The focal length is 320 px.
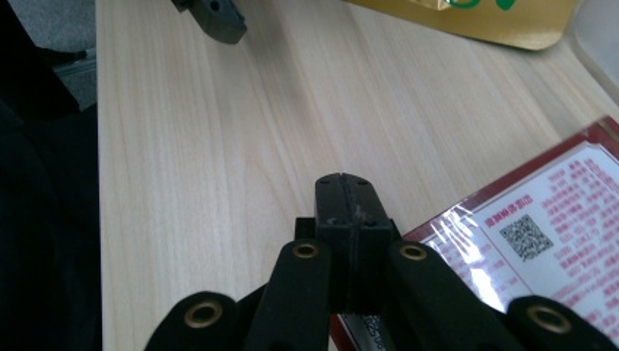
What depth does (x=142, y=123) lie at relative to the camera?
0.152 m

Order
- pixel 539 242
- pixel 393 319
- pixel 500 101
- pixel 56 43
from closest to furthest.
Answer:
pixel 393 319, pixel 539 242, pixel 500 101, pixel 56 43

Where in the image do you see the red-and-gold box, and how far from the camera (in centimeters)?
(543,242), 11.8 centimeters

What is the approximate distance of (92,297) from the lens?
0.562ft

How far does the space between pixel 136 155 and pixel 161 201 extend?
0.090 feet

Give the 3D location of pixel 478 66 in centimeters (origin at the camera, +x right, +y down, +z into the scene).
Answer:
(8.1, -5.2, 15.0)

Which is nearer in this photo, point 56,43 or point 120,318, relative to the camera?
point 120,318

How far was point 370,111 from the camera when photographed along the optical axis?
0.145m

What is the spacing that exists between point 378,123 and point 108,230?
12.4 cm

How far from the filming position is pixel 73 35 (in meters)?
1.006

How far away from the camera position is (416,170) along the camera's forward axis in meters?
0.132

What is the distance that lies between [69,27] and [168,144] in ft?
3.981

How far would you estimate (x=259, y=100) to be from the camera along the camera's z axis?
5.99 inches

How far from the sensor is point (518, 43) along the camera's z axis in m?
0.149

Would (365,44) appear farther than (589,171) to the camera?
Yes

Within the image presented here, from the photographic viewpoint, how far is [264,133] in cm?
14.5

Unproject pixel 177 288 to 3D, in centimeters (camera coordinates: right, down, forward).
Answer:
(-5.0, 4.3, 12.1)

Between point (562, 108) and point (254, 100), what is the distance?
0.138m
